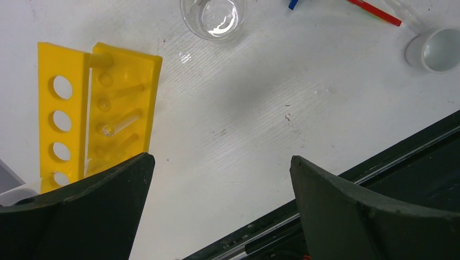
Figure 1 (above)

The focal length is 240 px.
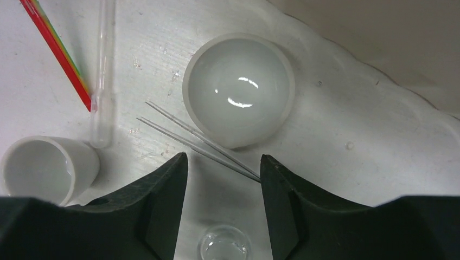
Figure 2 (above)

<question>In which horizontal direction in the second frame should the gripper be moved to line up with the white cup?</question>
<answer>left</answer>
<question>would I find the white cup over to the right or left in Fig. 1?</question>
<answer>right</answer>
